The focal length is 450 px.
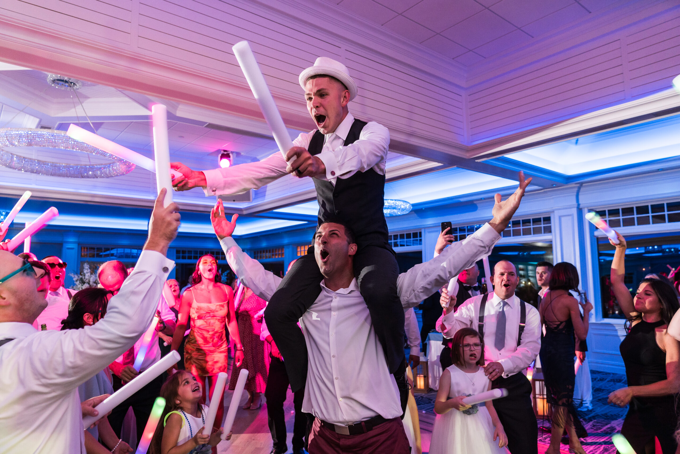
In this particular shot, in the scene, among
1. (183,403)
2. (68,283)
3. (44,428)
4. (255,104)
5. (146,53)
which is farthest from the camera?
(68,283)

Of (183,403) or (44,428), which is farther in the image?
(183,403)

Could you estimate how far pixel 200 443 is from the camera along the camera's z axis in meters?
2.17

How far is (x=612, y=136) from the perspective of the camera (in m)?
7.26

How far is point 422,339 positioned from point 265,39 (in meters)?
7.29

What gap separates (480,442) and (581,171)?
670cm

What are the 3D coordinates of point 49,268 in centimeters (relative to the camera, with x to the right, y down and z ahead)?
(-208, 30, 321)

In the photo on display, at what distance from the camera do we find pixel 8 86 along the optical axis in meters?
5.16

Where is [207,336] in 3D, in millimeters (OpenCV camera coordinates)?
(-1155, 953, 3896)

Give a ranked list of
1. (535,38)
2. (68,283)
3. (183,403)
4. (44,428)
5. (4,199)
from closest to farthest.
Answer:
(44,428) < (183,403) < (535,38) < (4,199) < (68,283)

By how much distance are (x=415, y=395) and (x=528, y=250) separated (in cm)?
545

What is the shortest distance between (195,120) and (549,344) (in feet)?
13.1

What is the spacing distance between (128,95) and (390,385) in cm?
352

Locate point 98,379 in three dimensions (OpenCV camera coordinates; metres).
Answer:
(-1.19, 0.75, 2.21)

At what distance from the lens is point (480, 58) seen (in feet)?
16.9

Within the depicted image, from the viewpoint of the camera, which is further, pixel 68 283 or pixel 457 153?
pixel 68 283

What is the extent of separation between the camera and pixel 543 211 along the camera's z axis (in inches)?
350

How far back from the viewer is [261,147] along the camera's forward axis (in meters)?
7.70

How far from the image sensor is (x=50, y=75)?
473 centimetres

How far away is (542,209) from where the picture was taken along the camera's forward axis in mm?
8898

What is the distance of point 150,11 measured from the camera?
329 cm

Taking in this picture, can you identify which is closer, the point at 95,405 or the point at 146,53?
the point at 95,405

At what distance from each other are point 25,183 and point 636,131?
10.4m
